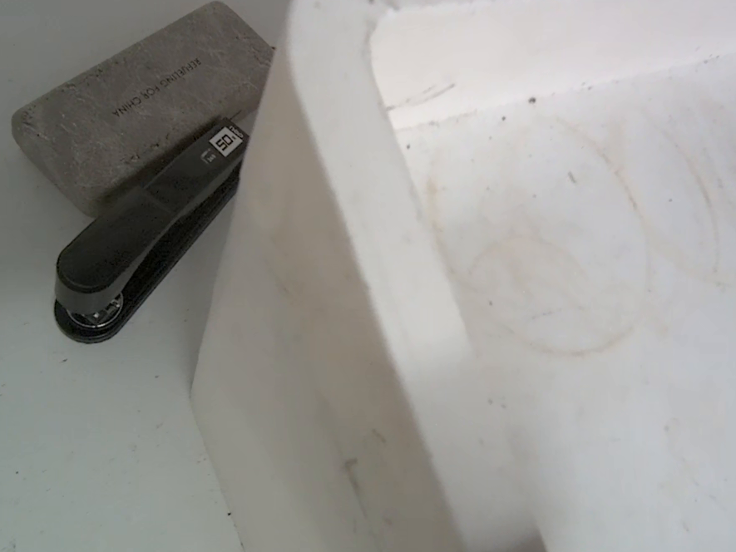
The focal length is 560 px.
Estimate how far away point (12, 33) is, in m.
0.359
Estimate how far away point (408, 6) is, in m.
0.099
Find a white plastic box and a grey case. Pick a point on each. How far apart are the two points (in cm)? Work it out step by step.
White plastic box: at (648, 310), depth ~ 14.2 cm
Grey case: at (110, 123), depth ~ 32.8 cm
Gap in the image plane ~ 25.1 cm
Depth gap = 32.8 - 14.2 = 18.6 cm
Total distance = sqrt(gap in the image plane**2 + depth gap**2) = sqrt(25.1**2 + 18.6**2) = 31.2 cm
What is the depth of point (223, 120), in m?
0.357
